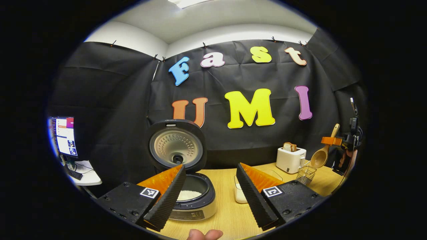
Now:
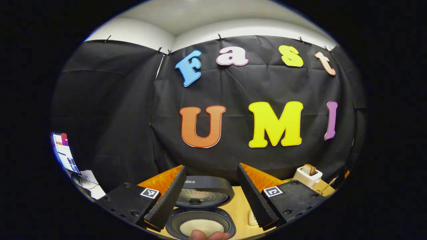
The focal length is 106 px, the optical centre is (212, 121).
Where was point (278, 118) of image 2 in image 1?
[249, 102]
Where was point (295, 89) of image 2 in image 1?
[263, 80]
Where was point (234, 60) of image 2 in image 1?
[214, 62]
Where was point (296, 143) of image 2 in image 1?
[270, 122]
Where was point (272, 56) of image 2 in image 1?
[244, 57]
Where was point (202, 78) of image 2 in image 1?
[189, 78]
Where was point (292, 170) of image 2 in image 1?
[272, 148]
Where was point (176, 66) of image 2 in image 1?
[170, 70]
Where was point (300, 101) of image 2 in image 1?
[268, 88]
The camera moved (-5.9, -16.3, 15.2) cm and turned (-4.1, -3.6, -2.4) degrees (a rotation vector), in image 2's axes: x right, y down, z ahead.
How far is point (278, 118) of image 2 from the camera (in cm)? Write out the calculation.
In image 1: (249, 102)
Lens distortion: too large to triangulate
Depth by eye ≈ 50.5 cm
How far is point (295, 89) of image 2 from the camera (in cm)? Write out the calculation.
In image 1: (263, 80)
Lens distortion: too large to triangulate
Depth by eye ≈ 45.7 cm
